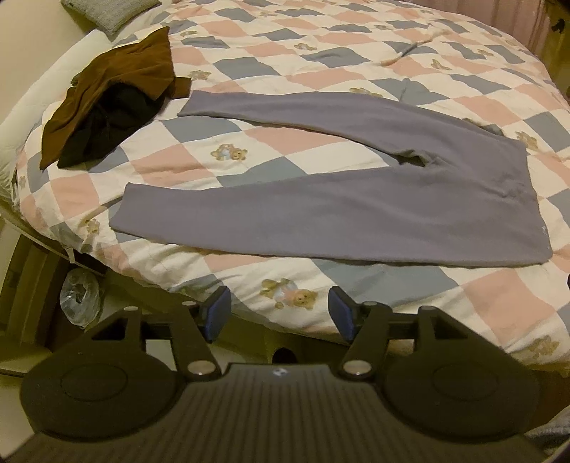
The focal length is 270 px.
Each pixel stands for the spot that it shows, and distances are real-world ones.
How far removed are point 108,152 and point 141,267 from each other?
330 millimetres

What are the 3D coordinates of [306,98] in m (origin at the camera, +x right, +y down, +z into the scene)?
(0.061, -0.293, 0.562)

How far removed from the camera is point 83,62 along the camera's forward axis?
725mm

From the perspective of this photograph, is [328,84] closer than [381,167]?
No

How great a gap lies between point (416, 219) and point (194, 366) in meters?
0.392

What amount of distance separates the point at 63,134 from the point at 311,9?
102.5cm

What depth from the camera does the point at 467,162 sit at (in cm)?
40.6

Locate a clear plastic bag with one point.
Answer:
(79,301)

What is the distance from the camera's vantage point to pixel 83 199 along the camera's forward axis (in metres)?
0.495

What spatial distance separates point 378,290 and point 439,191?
0.198 metres

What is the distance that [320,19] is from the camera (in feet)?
2.573

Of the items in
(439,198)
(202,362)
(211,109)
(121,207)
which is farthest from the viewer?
(211,109)

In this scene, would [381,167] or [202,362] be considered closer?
[202,362]

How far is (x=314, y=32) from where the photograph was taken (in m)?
0.733

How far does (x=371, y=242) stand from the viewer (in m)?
0.363

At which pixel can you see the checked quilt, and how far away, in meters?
(320,71), 0.609 meters

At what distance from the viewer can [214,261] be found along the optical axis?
0.390m

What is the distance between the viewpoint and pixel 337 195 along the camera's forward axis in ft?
1.341

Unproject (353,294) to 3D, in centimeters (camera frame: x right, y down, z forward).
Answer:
(10.0, 9.2, 34.3)
